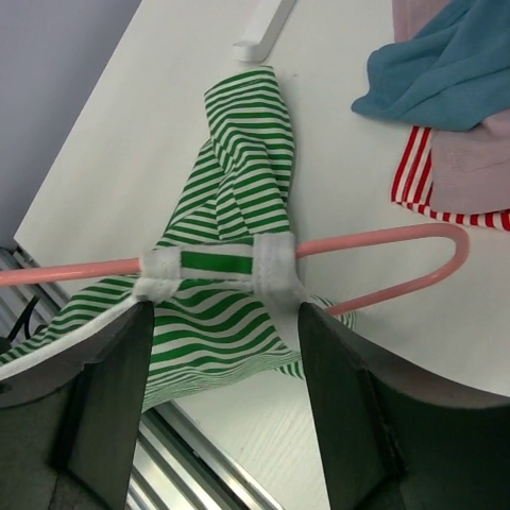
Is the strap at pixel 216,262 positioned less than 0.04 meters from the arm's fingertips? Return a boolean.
True
